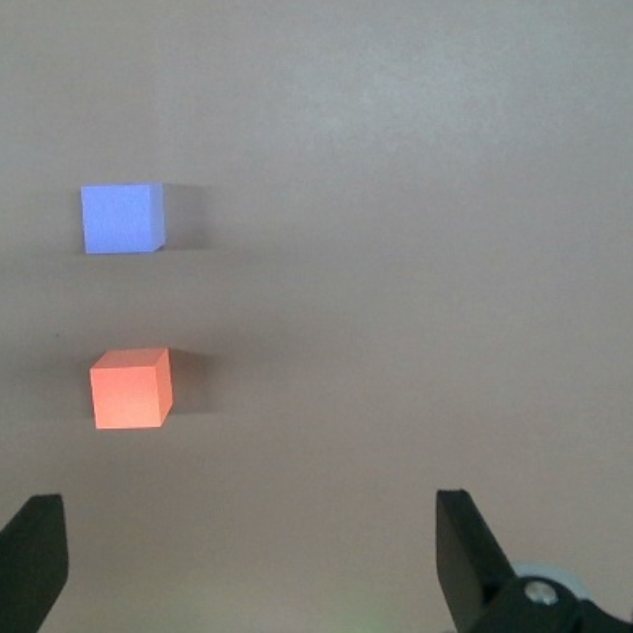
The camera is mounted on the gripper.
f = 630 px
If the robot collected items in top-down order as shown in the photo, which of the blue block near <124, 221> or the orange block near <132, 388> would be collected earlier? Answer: The blue block.
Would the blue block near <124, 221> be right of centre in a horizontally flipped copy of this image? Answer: Yes.
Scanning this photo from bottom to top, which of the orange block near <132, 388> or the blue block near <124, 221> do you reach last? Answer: The blue block.
